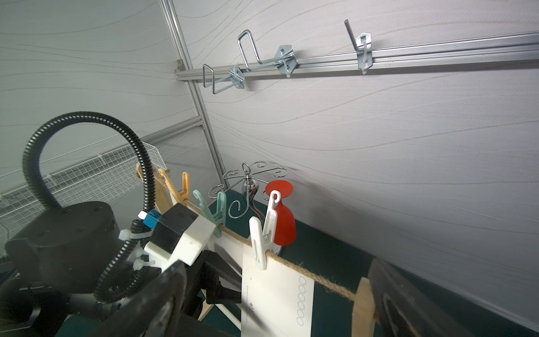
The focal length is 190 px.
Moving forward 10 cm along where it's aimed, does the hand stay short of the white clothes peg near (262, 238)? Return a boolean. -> False
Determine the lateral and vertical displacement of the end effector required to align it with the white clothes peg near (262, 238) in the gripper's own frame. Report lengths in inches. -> 0.6 in left; 2.5 in down.
